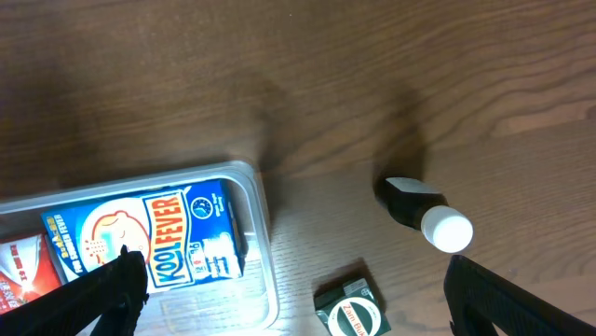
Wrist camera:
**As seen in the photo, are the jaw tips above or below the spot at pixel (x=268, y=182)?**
Below.

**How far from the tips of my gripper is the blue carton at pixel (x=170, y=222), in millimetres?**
Approximately 228 millimetres.

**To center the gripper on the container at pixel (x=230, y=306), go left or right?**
Left.

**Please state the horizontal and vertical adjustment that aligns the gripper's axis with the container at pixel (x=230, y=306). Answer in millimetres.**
Left by 75 millimetres, then down by 215 millimetres.

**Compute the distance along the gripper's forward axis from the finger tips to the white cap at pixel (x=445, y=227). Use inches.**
Approximately 4.0 inches.

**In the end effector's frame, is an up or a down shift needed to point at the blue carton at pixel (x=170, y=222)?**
Down.

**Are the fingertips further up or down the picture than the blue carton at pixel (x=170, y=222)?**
Down.

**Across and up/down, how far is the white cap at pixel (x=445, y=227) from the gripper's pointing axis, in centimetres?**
Right by 10.4 centimetres, then down by 5.4 centimetres.

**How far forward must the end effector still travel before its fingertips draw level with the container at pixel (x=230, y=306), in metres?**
Approximately 0.173 metres.

